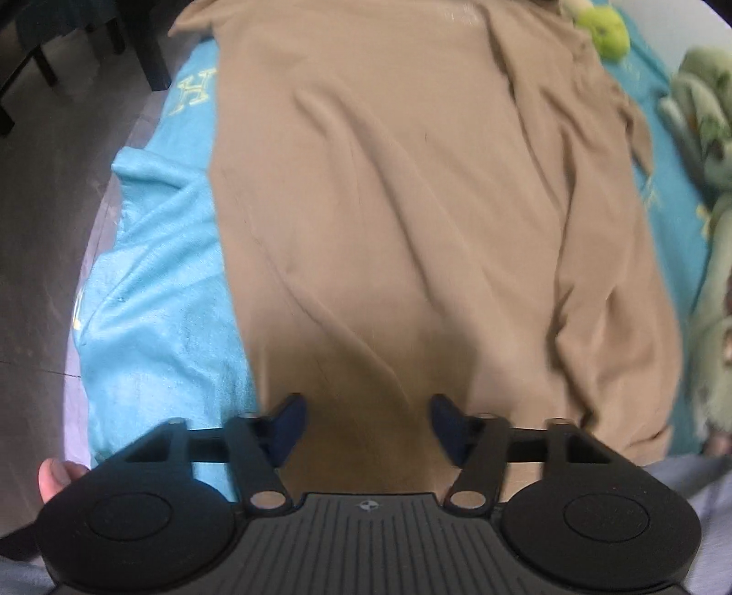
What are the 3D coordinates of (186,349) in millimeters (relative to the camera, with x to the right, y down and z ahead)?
(-102, 18, 169)

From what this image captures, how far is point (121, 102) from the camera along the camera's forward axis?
602 mm

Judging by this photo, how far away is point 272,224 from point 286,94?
120mm

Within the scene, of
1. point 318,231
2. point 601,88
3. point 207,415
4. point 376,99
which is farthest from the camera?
point 601,88

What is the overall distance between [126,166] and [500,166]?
27.2cm

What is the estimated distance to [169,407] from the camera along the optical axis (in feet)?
0.548

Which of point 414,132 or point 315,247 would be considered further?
point 414,132

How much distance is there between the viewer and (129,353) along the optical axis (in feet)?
0.541

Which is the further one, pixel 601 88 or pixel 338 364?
pixel 601 88

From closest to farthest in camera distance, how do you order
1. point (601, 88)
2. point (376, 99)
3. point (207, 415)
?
point (207, 415)
point (376, 99)
point (601, 88)

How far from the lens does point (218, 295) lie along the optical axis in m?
0.178

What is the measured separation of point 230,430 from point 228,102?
24.6 centimetres

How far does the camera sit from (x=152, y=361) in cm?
16.8

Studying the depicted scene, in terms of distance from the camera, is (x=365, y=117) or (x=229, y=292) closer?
(x=229, y=292)

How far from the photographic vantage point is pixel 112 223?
558mm

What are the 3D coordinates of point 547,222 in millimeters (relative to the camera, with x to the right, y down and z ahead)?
(131, -70, 218)

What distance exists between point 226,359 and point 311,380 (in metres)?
0.049

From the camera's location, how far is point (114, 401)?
0.521 feet

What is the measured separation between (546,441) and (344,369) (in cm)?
11.6

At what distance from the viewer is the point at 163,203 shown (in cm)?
18.5

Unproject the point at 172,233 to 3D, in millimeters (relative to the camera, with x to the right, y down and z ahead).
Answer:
(-122, -52, 181)

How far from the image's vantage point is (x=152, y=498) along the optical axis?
51 millimetres

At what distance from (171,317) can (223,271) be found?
40mm
